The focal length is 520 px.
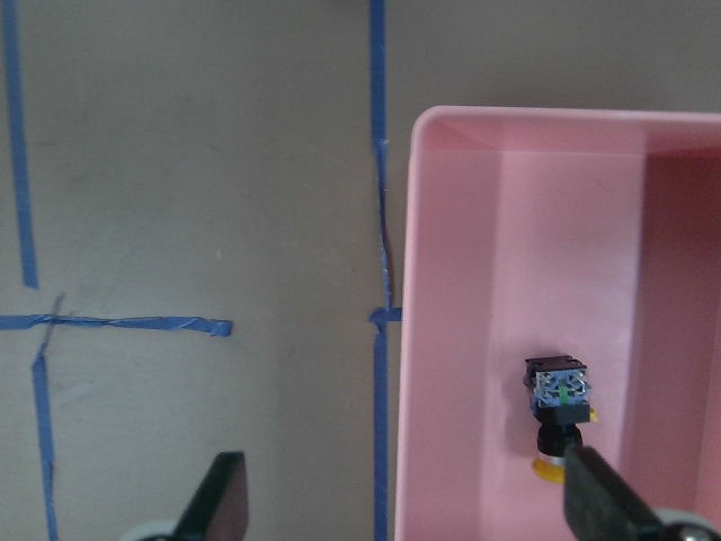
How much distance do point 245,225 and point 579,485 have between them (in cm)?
26.9

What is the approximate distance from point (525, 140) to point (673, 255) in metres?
0.134

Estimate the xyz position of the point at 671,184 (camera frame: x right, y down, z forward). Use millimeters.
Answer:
(207, -59, 349)

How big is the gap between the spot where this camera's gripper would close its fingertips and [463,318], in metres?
0.207

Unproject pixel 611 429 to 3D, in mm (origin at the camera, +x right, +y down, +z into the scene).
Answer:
(176, 111, 369)

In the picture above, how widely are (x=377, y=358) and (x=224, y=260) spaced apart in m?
0.124

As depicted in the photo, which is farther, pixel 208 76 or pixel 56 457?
pixel 56 457

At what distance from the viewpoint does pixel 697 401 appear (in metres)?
0.366

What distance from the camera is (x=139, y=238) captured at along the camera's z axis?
0.351 metres

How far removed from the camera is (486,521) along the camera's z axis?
37.6 cm

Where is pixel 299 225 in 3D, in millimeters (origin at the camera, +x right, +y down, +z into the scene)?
(-42, -31, 351)

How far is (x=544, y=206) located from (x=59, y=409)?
1.192 ft

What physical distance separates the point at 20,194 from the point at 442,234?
0.282 metres

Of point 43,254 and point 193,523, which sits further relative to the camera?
point 43,254

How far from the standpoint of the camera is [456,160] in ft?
1.130

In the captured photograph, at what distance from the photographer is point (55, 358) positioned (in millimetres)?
361

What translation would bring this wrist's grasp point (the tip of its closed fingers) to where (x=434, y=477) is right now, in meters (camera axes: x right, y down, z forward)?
(0.039, 0.088, 0.211)

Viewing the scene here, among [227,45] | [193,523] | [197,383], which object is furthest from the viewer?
[197,383]

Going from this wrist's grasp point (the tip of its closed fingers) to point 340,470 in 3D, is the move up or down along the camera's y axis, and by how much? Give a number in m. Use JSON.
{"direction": "down", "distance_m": 0.084}

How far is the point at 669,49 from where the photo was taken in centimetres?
34.0

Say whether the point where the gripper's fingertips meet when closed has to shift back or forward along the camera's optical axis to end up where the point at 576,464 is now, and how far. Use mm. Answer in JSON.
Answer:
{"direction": "back", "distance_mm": 24}

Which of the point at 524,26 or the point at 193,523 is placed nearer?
the point at 193,523

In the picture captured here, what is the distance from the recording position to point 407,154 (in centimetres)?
34.6

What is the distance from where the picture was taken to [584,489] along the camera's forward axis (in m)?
0.132

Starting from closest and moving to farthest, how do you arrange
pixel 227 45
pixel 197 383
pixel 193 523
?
pixel 193 523 → pixel 227 45 → pixel 197 383

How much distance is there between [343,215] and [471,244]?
88 mm

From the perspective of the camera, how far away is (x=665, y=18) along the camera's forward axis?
338mm
